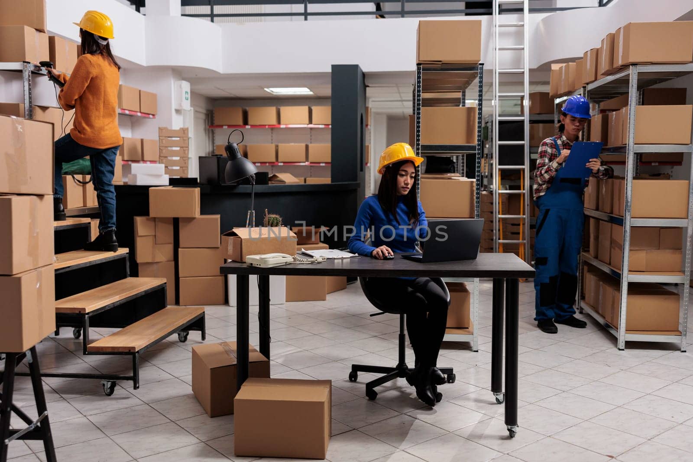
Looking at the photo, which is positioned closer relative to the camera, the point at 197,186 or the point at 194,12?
the point at 197,186

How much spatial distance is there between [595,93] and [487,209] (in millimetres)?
2723

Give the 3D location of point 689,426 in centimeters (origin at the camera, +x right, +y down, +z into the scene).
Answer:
(175, 100, 302)

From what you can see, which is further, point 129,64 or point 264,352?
point 129,64

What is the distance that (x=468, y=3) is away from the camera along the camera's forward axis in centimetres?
922

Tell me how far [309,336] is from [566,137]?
2.71m

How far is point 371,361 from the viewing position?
4.10 m

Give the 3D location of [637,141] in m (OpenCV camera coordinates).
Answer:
(2.11, -0.65, 4.30)

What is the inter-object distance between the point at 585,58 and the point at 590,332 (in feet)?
7.87

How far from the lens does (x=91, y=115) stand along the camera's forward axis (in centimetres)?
402

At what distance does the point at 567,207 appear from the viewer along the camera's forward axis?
4.86 m

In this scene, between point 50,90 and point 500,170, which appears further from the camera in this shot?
point 500,170

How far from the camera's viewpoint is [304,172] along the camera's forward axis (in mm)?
11281

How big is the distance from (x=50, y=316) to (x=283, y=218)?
417 centimetres

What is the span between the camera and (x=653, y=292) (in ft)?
15.0

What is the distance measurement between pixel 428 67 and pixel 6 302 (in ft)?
11.1

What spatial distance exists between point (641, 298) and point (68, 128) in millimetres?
5087

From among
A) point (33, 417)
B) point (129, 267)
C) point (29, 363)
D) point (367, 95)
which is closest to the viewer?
point (29, 363)

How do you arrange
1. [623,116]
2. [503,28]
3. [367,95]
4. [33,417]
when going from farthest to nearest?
[367,95]
[503,28]
[623,116]
[33,417]

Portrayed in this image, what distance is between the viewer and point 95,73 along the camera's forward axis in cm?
394

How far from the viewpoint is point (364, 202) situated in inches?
139

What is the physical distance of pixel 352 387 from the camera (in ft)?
11.8

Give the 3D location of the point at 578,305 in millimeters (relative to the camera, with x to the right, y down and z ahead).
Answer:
(2215, 708, 5645)
